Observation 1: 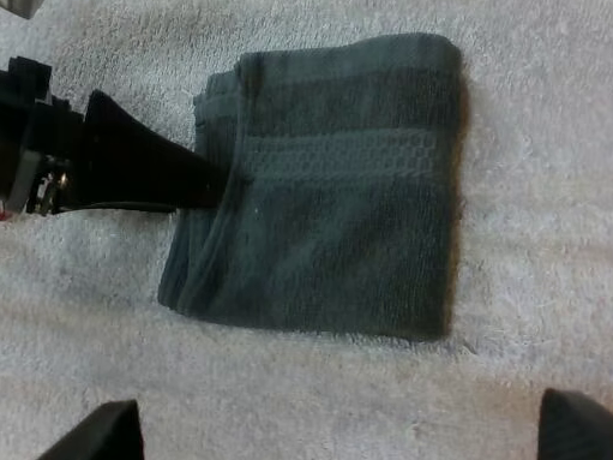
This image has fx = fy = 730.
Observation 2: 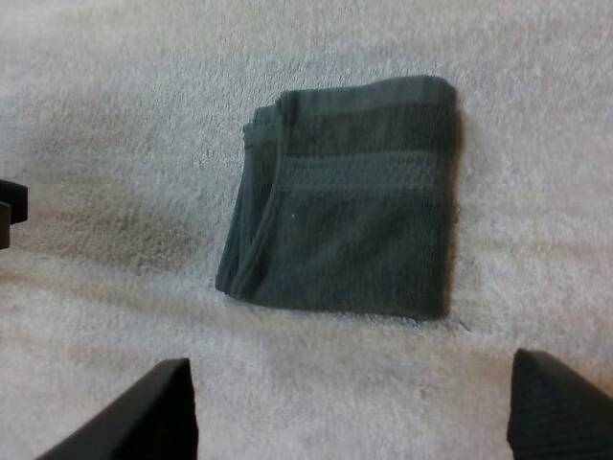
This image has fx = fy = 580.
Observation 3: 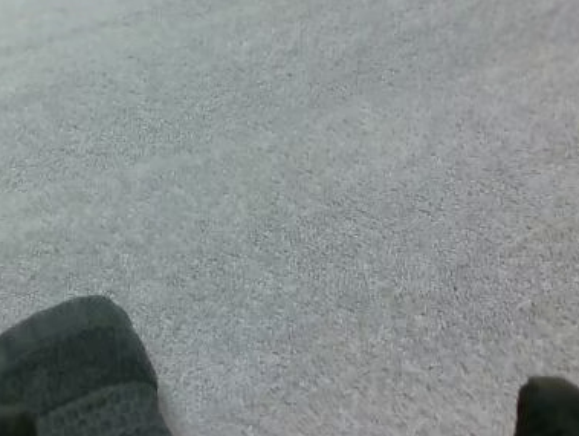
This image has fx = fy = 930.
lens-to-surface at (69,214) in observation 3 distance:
34 cm
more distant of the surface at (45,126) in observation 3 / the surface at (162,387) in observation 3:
the surface at (45,126) in observation 3
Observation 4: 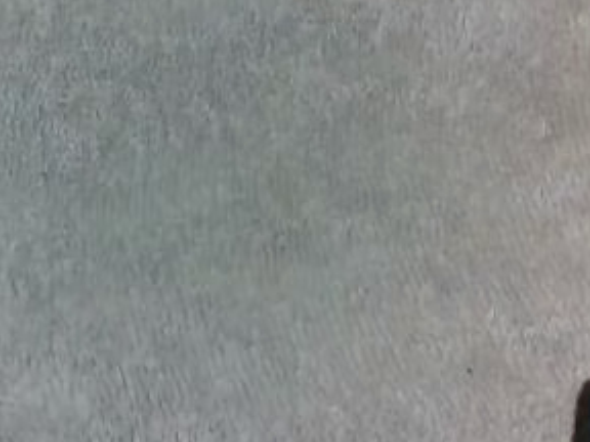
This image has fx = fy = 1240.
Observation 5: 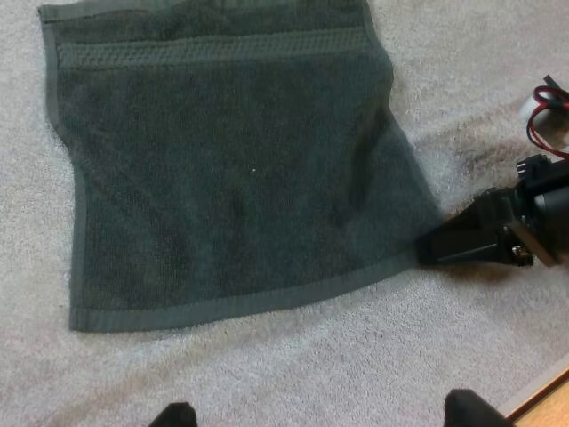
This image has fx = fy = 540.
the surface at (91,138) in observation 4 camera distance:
36 cm
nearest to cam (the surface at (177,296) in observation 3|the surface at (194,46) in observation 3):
the surface at (177,296) in observation 3
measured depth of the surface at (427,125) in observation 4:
36 cm
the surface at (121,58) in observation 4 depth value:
38 cm
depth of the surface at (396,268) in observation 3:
30 cm
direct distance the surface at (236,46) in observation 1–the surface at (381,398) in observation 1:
25 cm
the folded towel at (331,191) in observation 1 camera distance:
41 cm
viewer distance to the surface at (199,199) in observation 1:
42 cm
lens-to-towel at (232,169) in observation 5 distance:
40 cm
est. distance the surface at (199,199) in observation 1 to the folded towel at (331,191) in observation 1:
8 cm
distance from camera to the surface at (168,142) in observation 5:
40 cm
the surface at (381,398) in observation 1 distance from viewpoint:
37 cm
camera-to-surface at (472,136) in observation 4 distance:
35 cm
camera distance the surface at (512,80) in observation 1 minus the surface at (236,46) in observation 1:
-8 cm
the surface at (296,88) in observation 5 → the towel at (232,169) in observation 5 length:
9 cm
